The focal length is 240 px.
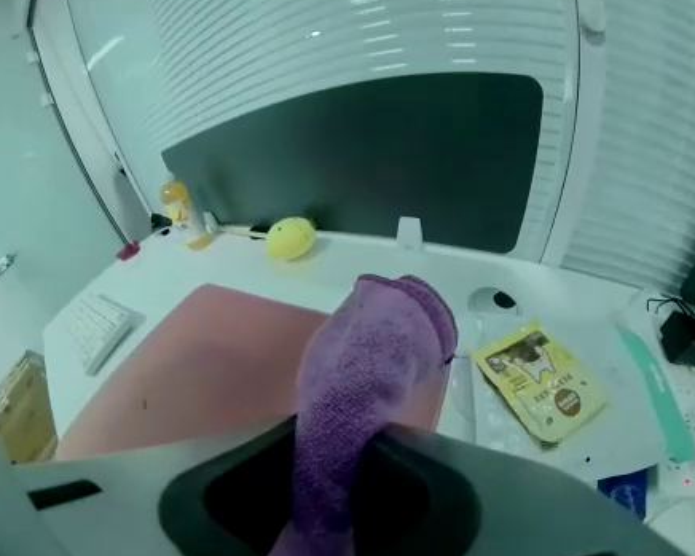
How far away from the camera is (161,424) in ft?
0.67

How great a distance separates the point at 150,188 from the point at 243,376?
861 millimetres

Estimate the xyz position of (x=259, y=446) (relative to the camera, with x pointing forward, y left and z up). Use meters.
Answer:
(0.065, 0.029, -0.056)

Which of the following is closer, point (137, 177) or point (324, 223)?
point (324, 223)

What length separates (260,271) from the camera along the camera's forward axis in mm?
418

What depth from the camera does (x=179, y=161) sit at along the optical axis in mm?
503

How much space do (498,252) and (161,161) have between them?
86.6 centimetres

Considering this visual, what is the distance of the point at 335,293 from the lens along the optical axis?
0.34 metres

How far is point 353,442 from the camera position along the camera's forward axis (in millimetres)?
72

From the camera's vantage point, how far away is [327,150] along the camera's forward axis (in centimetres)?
35.3

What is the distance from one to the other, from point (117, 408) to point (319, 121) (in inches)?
19.82

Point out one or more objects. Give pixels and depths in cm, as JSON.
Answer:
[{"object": "snack packet", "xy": [541, 384], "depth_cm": 14.9}, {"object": "cloth", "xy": [364, 376], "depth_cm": 8.1}]

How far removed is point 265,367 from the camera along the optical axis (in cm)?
25.7

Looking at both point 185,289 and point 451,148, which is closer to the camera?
point 451,148

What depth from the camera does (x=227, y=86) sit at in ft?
1.20

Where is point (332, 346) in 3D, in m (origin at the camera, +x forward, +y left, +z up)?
(0.093, 0.006, -0.027)

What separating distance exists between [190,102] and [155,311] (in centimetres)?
45.9
